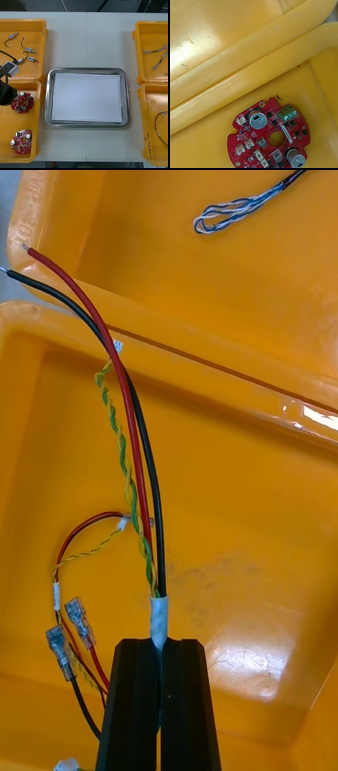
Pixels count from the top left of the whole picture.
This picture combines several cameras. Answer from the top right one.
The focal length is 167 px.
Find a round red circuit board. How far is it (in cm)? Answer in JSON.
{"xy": [267, 141], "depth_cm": 17.8}
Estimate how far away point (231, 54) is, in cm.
10.1
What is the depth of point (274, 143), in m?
0.186
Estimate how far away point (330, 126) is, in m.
0.190
